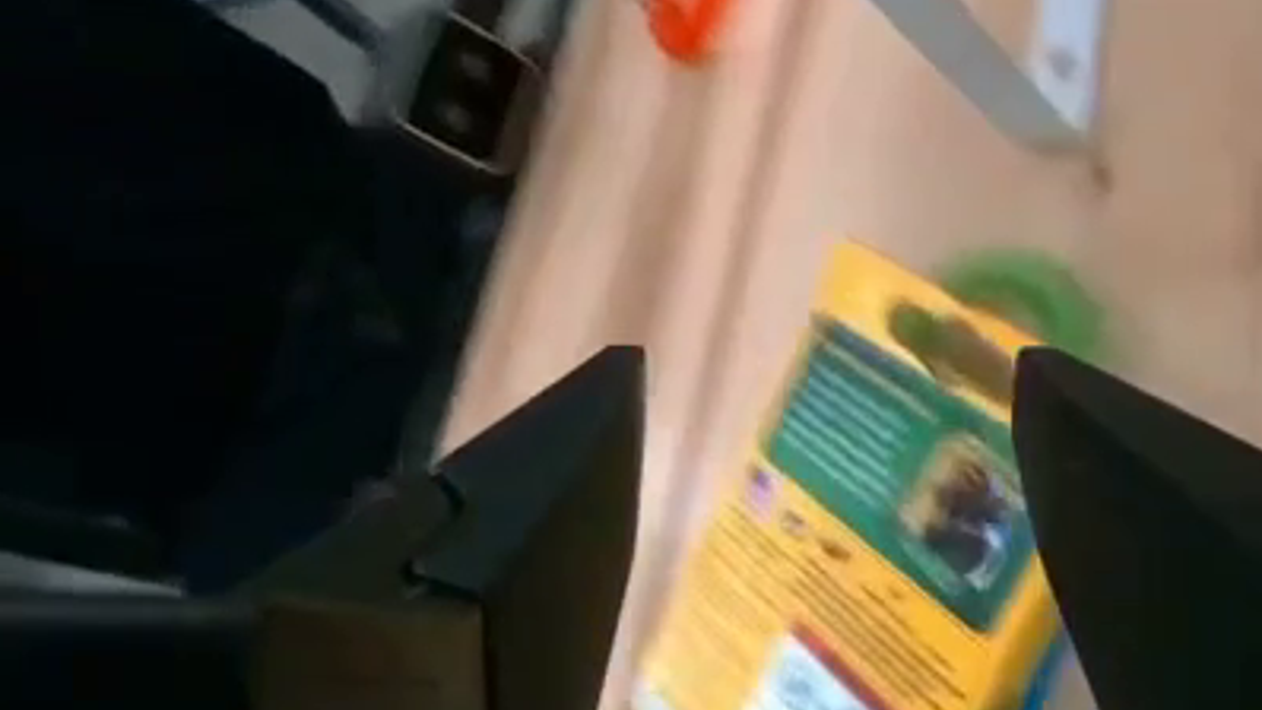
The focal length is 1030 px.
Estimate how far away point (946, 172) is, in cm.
24.1
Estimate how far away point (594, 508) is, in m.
0.084
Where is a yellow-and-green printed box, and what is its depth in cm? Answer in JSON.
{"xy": [867, 540], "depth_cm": 19.2}
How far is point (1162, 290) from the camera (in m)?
0.198
